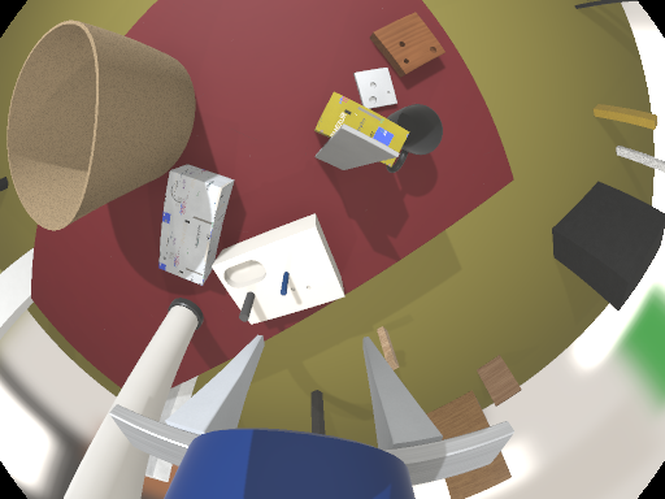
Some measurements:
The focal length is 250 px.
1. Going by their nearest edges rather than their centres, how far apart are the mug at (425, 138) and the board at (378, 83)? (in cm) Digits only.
1.4
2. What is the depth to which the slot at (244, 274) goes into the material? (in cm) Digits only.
1.6
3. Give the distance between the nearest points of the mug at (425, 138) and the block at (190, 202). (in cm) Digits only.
24.7
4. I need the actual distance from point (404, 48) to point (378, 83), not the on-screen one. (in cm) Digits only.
7.6
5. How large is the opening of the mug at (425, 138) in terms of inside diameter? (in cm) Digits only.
6.9
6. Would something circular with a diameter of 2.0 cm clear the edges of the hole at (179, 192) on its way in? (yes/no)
yes
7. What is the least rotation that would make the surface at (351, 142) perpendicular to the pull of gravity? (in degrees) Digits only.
77
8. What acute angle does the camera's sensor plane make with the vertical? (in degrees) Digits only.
63
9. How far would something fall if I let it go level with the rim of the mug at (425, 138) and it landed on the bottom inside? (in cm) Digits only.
8.0
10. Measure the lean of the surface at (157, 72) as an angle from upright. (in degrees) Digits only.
1
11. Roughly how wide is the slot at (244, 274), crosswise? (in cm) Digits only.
4.4
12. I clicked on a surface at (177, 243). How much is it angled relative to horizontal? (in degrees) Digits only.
0
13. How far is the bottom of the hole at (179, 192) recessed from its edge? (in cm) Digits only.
0.3
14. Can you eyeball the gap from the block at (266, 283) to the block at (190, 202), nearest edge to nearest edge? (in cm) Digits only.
1.1
